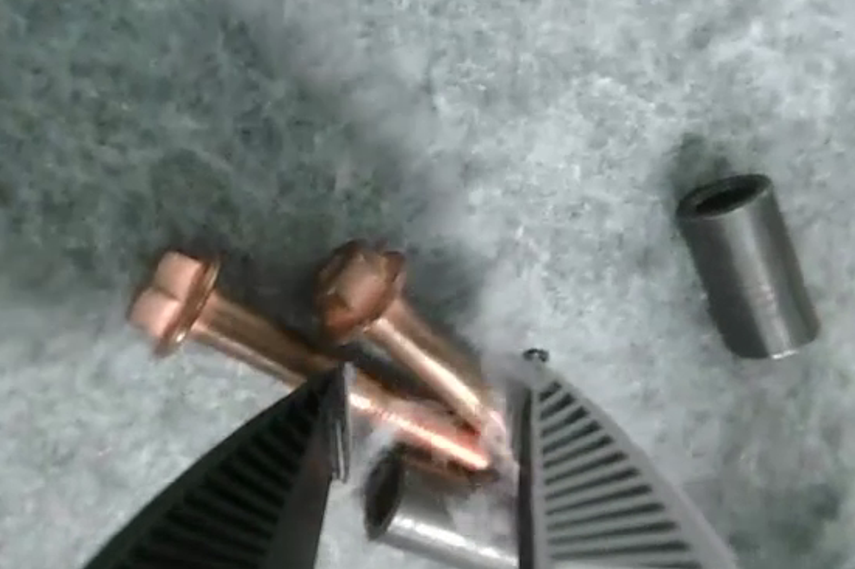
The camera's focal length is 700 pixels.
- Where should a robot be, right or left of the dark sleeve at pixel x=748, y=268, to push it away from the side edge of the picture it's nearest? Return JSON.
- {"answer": "right"}
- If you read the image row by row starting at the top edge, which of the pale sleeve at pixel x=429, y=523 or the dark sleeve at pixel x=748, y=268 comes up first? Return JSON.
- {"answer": "the dark sleeve"}
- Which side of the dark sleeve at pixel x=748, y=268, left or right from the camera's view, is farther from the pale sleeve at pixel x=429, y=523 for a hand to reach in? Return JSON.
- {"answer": "right"}
